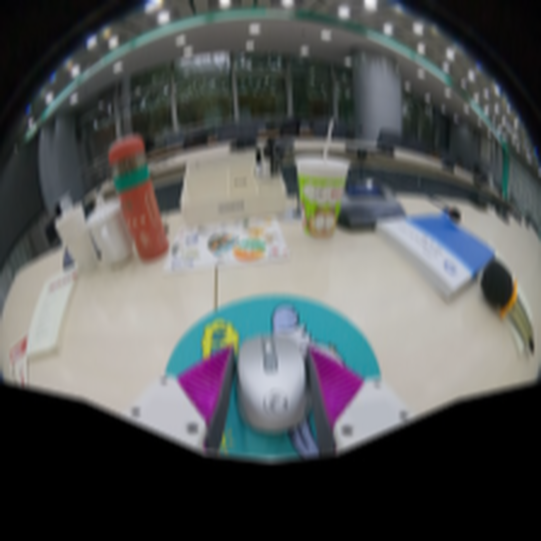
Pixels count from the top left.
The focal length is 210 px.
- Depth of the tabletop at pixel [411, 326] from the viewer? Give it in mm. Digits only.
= 213
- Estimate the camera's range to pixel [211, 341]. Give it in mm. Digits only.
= 216
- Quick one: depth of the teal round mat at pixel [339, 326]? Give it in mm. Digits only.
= 223
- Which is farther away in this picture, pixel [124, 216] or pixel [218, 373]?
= pixel [124, 216]
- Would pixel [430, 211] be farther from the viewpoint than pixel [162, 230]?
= yes
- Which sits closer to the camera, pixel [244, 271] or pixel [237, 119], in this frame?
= pixel [244, 271]
